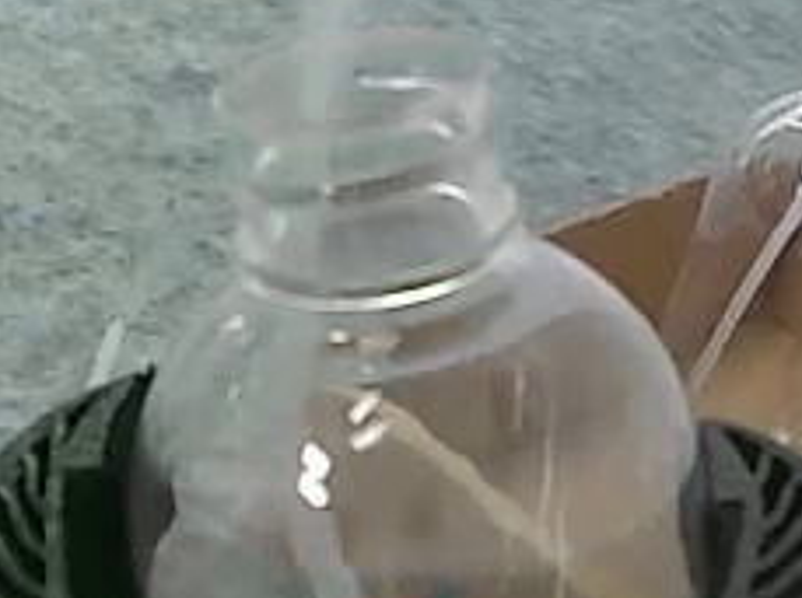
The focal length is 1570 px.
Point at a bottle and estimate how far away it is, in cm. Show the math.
Location: (418, 582)
Opposite edges: (172, 496), (679, 490)
Size in pixels = sqrt((679 - 172)**2 + (496 - 490)**2) = 507 px
Real size ~ 3.8 cm
Depth = focal length * real size / size in pixels = 1570 * 3.8 / 507 = 11.8 cm
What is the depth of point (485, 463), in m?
0.117
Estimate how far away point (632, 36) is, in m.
0.498
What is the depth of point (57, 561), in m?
0.107
